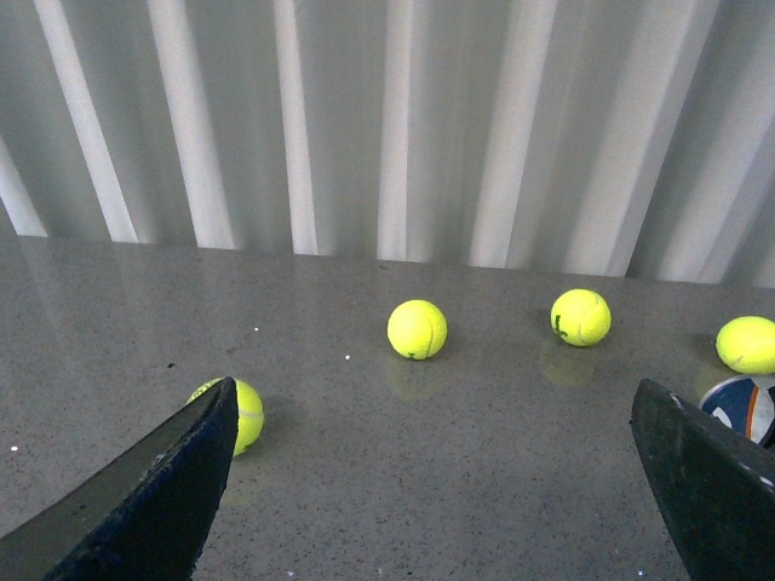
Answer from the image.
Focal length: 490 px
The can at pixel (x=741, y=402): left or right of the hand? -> right
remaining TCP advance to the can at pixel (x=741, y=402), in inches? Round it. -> 9 in
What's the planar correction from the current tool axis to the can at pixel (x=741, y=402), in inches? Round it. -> right: 11 in, down: 8 in
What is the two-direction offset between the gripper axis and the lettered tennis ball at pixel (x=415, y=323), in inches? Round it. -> right: 1 in, down: 9 in
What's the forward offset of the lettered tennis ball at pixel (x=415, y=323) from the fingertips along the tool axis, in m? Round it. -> 0.37 m
